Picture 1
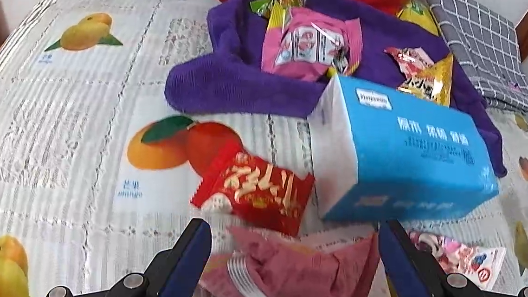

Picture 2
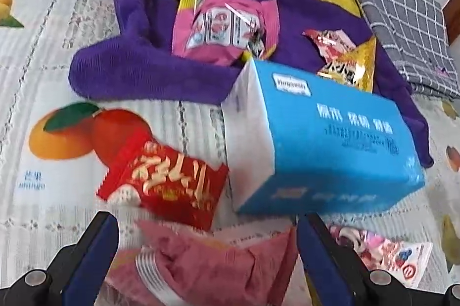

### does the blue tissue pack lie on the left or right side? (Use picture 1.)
right

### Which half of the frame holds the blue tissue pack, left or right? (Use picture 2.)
right

